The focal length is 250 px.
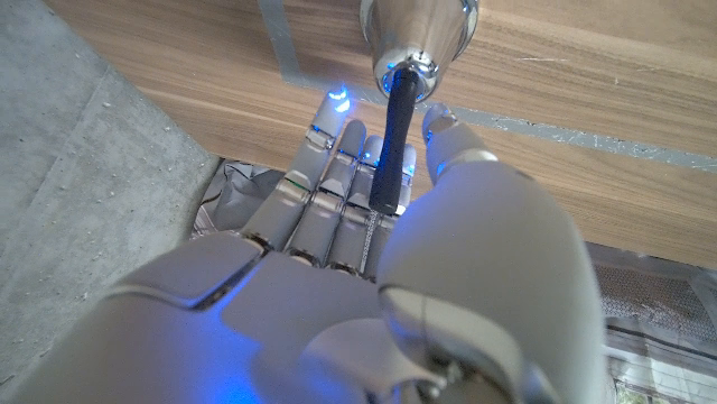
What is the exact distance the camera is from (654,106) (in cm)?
18.7

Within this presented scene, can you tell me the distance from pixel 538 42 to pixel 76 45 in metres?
0.426

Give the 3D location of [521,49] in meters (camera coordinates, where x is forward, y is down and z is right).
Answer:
(0.169, -0.101, 0.108)

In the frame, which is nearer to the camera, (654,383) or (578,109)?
(578,109)

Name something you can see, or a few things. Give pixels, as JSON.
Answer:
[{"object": "black handle", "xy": [392, 139]}, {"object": "silver bell", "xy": [417, 33]}]

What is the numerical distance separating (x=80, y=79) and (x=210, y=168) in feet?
0.803

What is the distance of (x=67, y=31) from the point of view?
0.248m

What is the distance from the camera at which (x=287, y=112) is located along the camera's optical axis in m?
0.298

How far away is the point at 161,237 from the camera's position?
1.379ft

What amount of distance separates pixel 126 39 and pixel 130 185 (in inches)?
7.37

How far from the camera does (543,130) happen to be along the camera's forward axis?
0.235 m

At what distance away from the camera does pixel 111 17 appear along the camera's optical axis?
220 millimetres

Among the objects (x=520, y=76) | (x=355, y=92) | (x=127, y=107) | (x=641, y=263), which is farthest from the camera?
(x=641, y=263)

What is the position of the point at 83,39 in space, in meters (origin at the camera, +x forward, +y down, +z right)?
(0.256, -0.162, -0.288)

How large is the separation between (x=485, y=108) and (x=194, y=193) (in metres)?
0.505

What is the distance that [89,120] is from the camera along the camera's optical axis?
28.4cm

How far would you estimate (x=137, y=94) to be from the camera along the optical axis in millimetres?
330

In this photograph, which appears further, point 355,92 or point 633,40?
point 355,92
